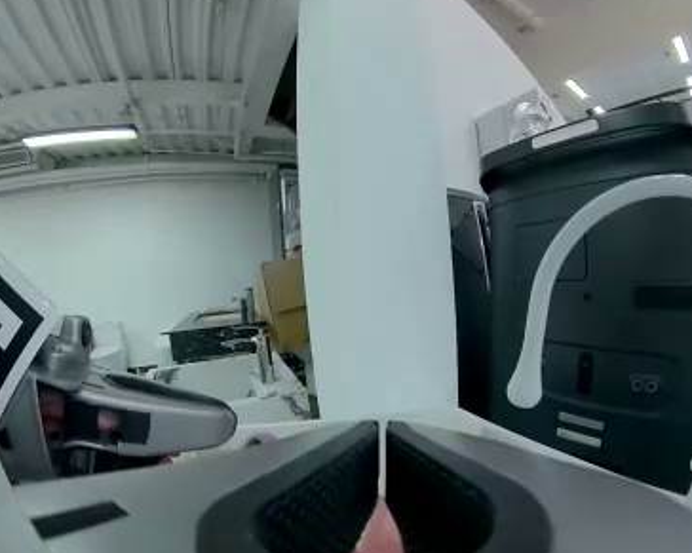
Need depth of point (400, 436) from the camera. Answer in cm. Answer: 9.2 cm
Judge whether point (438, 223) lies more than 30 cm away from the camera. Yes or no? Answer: yes
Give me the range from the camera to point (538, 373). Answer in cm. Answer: 19.6 cm
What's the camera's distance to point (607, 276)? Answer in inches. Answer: 15.3 in
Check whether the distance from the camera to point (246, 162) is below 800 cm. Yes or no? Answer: yes
